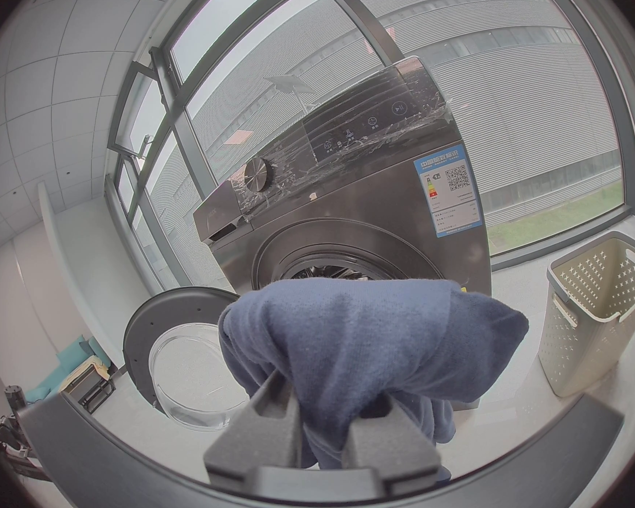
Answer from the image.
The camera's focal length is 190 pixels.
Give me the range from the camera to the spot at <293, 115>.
Estimated at 0.944 meters.
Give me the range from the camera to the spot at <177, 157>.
Estimated at 1.425 meters.
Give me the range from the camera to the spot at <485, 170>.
Estimated at 0.678 meters.
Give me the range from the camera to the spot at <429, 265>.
Estimated at 0.263 meters.
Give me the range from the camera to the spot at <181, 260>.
Estimated at 2.209 meters.
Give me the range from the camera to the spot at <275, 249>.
Estimated at 0.383 meters.
